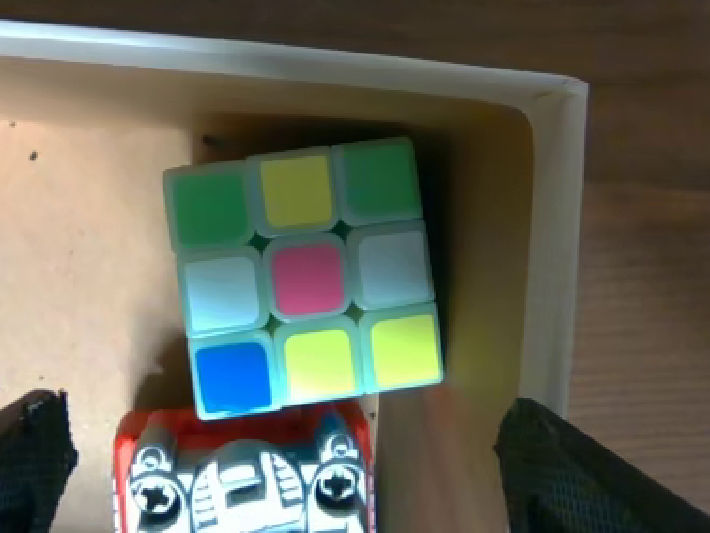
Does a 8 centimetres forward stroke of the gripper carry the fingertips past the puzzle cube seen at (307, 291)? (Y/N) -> Y
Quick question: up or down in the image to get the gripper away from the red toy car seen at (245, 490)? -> up
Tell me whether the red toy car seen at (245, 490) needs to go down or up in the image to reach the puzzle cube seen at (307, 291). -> up
